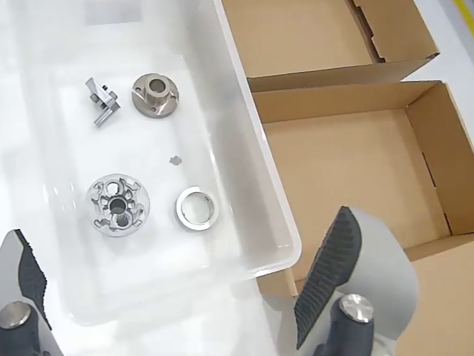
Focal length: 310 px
the flanged hub at (154, 96) camera depth = 13.6 inches
deeper object, the flat disc at (119, 203) vs the small jagged bracket at (103, 104) = the small jagged bracket
the flanged hub at (154, 96)_width = 2.2 inches
real distance the flanged hub at (154, 96) to the tray at (232, 53) = 3.9 inches
